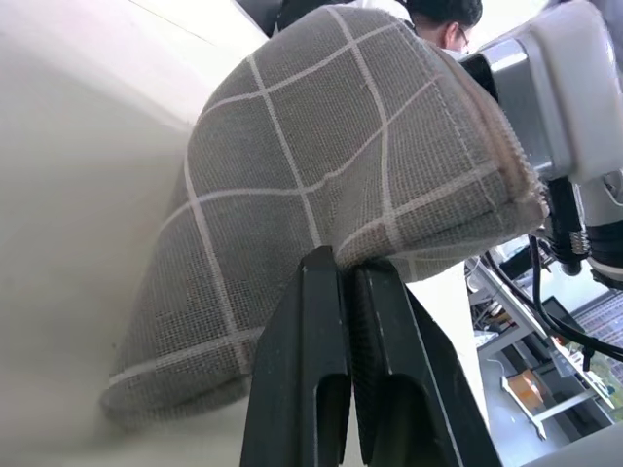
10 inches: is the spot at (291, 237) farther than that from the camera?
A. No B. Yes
A
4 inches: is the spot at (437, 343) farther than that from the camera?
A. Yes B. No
B
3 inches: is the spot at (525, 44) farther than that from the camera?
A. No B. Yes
B
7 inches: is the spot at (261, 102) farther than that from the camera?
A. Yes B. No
B
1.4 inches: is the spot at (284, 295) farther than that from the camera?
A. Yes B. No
A
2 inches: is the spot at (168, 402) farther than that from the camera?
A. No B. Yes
B
